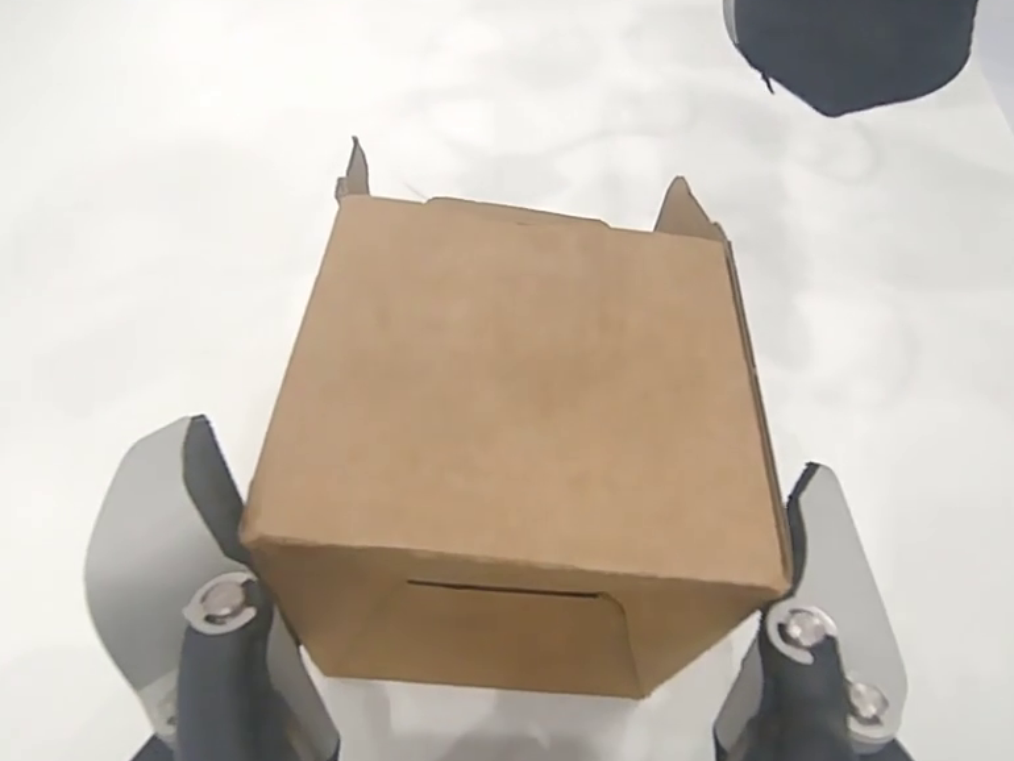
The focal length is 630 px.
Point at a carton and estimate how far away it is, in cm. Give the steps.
Location: (518, 369)
Opposite edges: (260, 454), (768, 435)
Size in pixels = √((768 − 260)² + (454 − 435)²) = 508 px
Actual size ≈ 8.3 cm
Distance = focal length × actual size / size in pixels = 630 × 8.3 / 508 = 10.3 cm
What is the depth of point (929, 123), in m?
0.350
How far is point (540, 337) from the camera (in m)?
0.114
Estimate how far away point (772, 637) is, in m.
0.086
